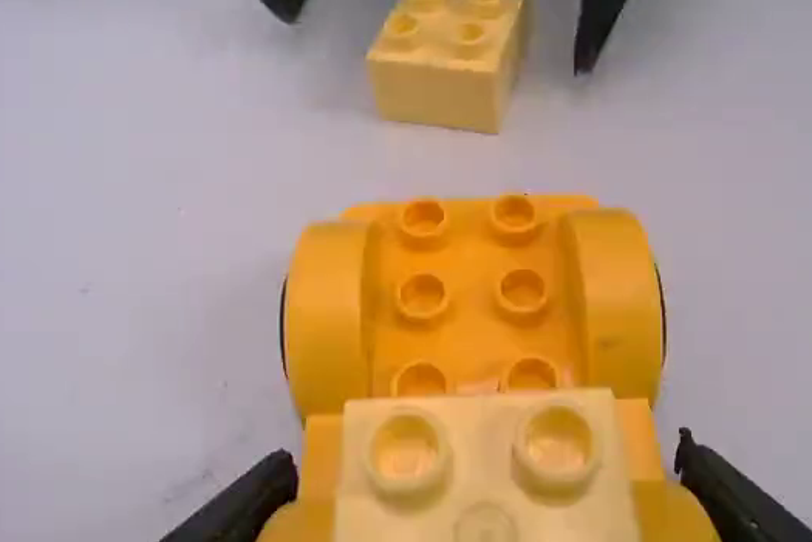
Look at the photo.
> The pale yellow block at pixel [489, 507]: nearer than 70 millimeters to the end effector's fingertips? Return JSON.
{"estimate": true}
